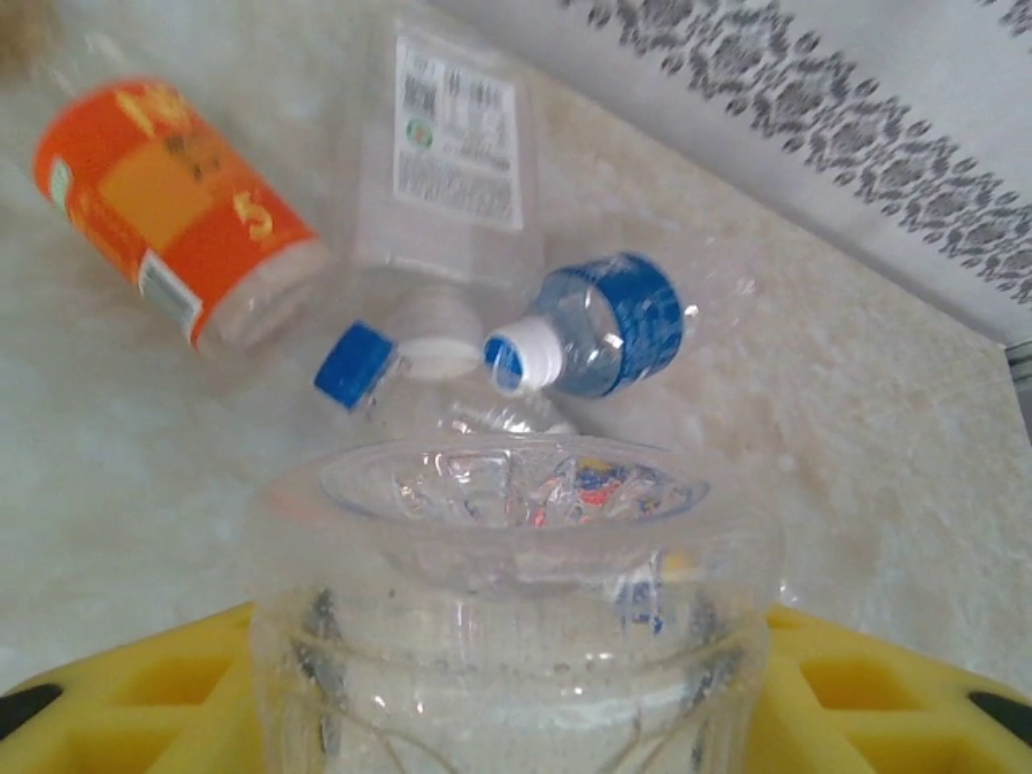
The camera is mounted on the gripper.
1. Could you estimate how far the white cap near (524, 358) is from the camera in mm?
263
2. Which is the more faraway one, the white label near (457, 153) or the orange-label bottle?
white label
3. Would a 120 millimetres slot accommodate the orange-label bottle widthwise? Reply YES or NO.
YES
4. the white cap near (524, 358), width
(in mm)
33
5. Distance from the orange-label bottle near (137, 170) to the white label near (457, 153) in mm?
127
